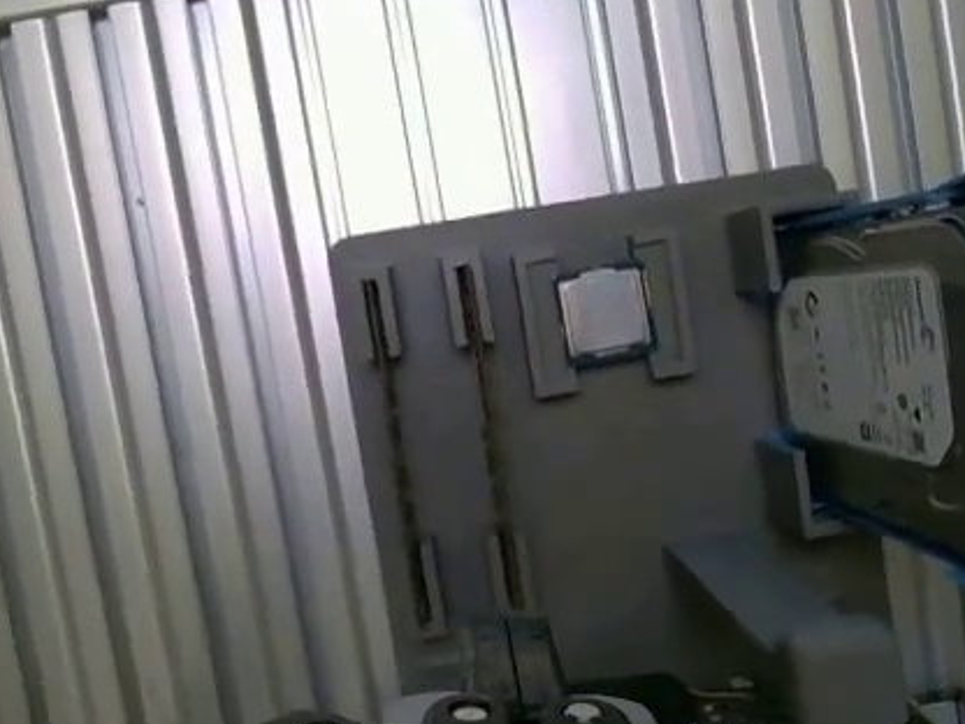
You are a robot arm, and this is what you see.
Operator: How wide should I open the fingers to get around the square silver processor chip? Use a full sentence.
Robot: The square silver processor chip is roughly 3.4 cm across.
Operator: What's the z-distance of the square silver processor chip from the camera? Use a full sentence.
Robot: The z-distance from the camera to the square silver processor chip is 35.6 cm.
